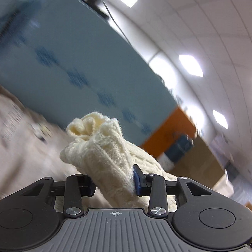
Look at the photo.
From the lens, the blue-grey foam board at <81, 64> is about 289 mm away.
From the lens, the point at <163, 67> is about 3801 mm away.
From the lens, the point at <150, 19> is about 2610 mm away.
From the lens, the point at <52, 63> is about 262 mm away.
